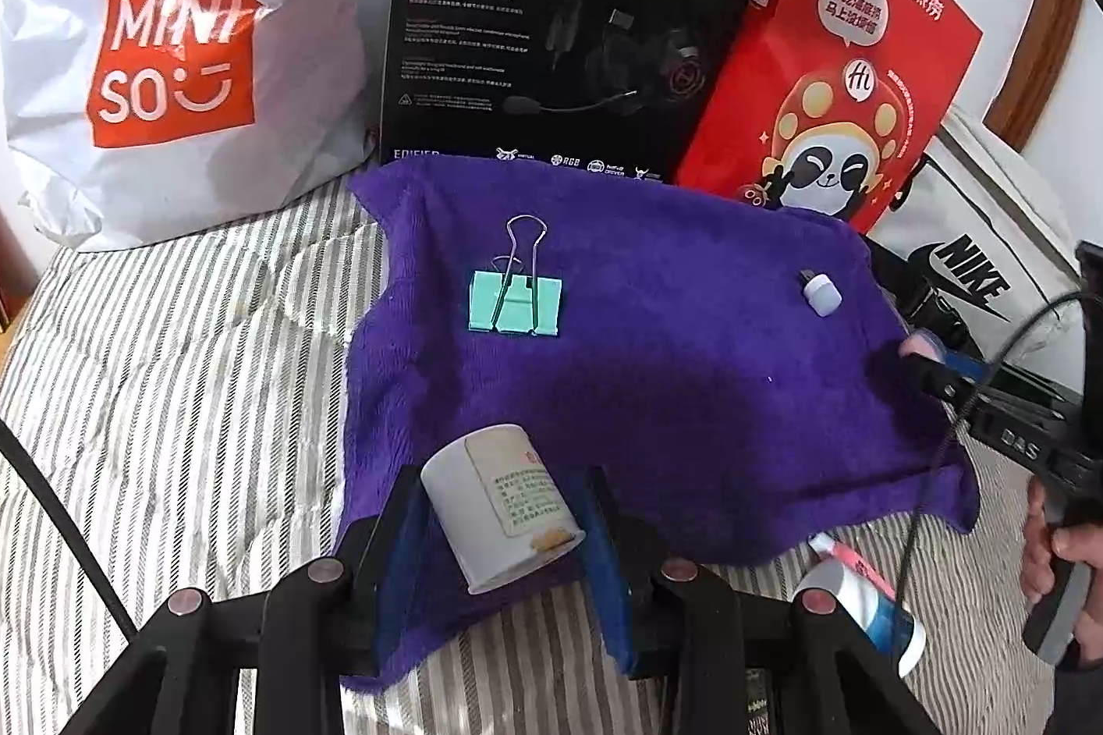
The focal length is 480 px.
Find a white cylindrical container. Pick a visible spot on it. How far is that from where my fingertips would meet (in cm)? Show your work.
Where the fingertips would meet: at (499, 481), depth ≈ 13.1 cm
White cylindrical container: at (499, 517), depth ≈ 9.6 cm
Forward = object depth - fingertip depth = 9.6 - 13.1 = -3.5 cm
Right of the fingertips ≈ 0.0 cm
Down from the fingertips ≈ -0.1 cm
Distance = sqrt(forward^2 + right^2 + down^2) = sqrt((-3.5)^2 + 0.0^2 + (-0.1)^2) = 3.5 cm
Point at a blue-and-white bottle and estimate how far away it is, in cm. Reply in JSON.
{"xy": [867, 604], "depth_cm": 13.5}
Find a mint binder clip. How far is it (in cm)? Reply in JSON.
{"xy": [516, 302], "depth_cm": 21.7}
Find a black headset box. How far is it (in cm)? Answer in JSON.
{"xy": [571, 1], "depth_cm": 20.8}
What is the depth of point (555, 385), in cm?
21.0
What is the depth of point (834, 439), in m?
0.220
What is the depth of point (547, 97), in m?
0.259
